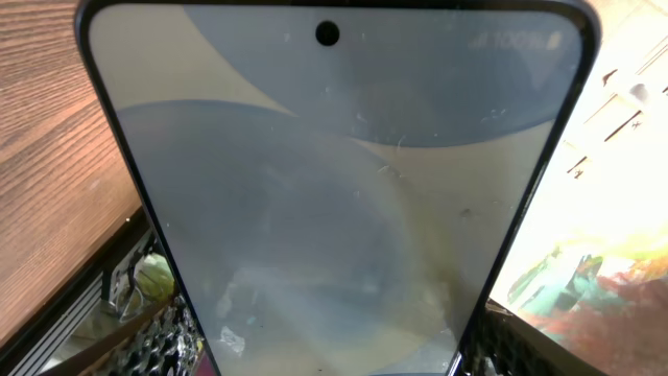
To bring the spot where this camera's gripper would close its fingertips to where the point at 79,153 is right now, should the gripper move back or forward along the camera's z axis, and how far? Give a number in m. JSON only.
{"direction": "forward", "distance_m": 0.157}

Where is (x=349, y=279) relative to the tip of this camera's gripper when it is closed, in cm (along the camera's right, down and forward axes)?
(0.4, -1.3, -1.6)

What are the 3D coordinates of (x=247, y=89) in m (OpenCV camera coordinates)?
(-0.015, -0.017, 0.057)

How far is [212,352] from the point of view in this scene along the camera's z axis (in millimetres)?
95

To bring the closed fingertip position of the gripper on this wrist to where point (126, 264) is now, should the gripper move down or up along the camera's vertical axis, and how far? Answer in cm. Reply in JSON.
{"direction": "down", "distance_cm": 5.4}

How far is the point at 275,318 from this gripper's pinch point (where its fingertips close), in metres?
0.016

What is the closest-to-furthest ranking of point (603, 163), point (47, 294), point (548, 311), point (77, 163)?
point (77, 163)
point (47, 294)
point (603, 163)
point (548, 311)

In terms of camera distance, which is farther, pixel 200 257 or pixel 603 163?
pixel 603 163

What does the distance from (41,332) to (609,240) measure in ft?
4.349

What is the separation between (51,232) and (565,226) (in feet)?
3.930

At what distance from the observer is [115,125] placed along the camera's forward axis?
0.201ft

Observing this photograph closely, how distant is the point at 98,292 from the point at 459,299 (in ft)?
1.336

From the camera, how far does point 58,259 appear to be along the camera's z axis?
29.7 cm

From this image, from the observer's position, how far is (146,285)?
1.409 feet

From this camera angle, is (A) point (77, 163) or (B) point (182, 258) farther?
(A) point (77, 163)

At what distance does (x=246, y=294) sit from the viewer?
0.083 meters

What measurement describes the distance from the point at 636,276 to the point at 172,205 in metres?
1.481

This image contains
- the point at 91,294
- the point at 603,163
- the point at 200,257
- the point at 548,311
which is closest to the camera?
the point at 200,257

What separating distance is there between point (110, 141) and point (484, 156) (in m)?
0.315

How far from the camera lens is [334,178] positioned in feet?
0.214

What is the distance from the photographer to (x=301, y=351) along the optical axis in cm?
9.4

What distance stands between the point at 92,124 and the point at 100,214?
0.120 metres

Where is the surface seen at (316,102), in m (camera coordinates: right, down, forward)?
(-0.003, -0.015, 0.058)

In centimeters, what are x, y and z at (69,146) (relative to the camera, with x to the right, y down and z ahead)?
(-18.9, -3.0, 23.8)

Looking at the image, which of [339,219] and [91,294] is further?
[91,294]

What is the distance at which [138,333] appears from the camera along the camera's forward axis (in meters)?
0.068

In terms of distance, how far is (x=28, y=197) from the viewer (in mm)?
223
